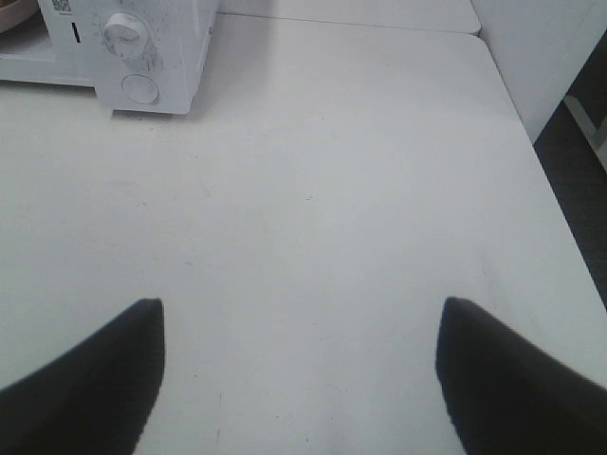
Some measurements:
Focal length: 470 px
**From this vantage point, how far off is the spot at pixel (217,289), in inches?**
Roughly 15.7 inches.

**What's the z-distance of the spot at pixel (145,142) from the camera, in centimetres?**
Roughly 50.4 centimetres.

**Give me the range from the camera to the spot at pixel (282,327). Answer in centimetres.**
Roughly 38.0 centimetres.

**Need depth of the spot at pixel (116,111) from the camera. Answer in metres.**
Roughly 0.531 metres.

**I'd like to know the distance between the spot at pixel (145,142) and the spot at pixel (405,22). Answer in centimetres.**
Roughly 43.5 centimetres.

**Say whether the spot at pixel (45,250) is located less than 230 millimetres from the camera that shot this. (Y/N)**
N.

